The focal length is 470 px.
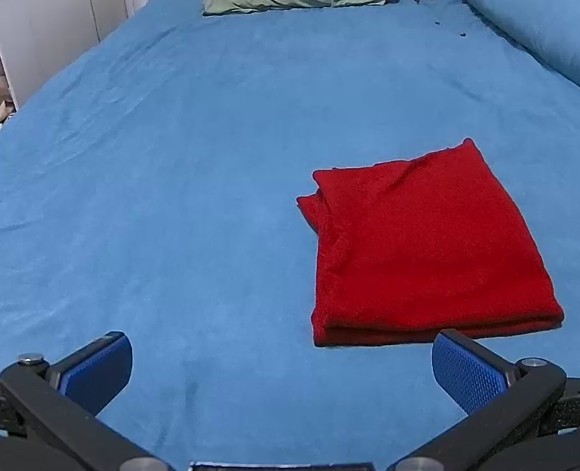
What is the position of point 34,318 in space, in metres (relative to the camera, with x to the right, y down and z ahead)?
(-0.245, 0.080, 0.397)

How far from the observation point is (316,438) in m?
0.298

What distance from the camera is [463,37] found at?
105.3 cm

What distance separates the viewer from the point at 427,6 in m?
1.343

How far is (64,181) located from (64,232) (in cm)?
13.2

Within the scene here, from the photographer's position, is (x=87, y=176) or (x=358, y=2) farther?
(x=358, y=2)

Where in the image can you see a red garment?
(424, 245)

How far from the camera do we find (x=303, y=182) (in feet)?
1.833

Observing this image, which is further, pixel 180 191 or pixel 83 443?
pixel 180 191

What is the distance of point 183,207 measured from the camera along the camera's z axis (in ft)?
1.757

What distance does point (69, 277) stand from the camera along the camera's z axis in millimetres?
445

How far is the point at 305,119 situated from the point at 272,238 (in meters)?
0.286

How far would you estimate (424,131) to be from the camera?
2.146 ft

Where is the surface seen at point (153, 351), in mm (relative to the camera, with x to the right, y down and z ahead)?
(-113, 96, 367)

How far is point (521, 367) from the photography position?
0.095 metres

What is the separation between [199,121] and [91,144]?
0.586ft

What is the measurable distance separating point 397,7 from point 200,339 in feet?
4.326

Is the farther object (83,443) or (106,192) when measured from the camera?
(106,192)

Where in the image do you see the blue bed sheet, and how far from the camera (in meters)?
[161, 183], 0.580 meters
